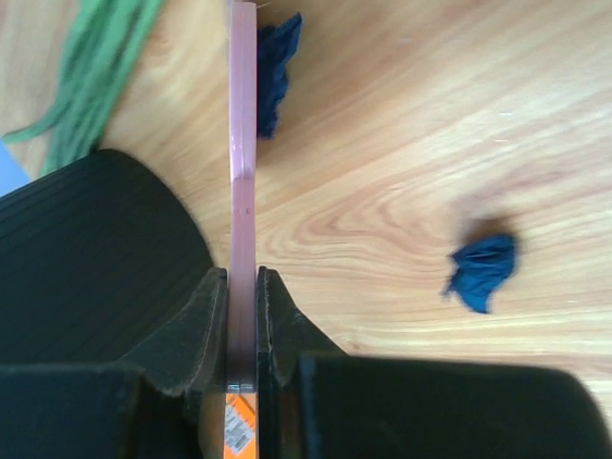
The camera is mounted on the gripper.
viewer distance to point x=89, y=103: 35.3 cm
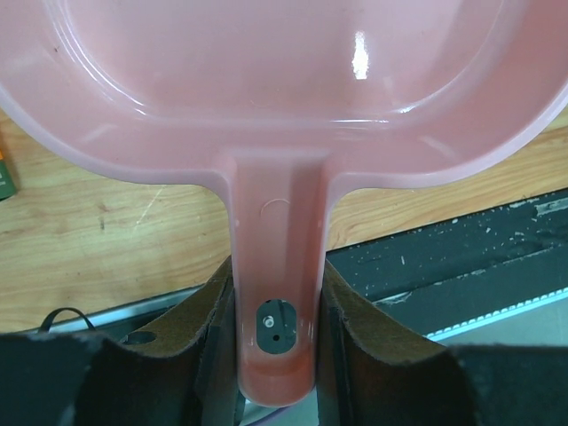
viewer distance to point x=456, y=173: 9.1 cm
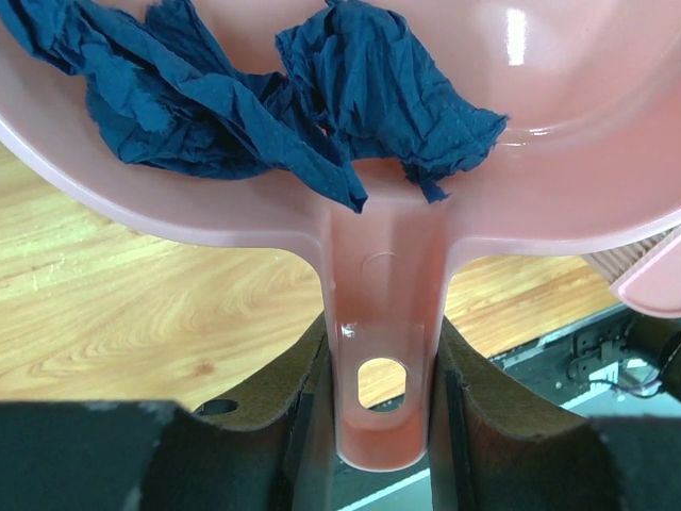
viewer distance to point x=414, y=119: 8.7 cm
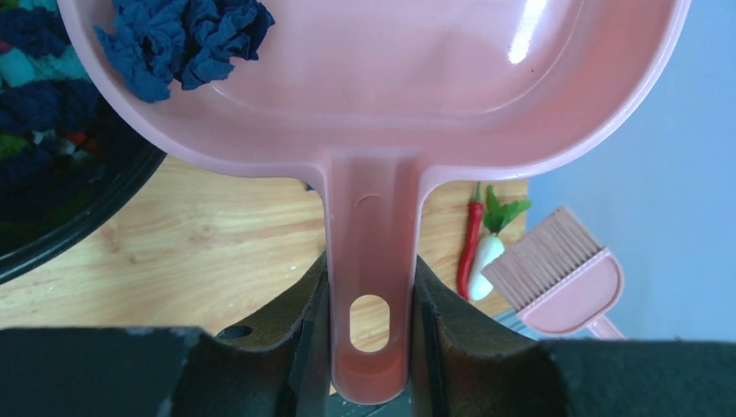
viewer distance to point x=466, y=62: 10.7 cm
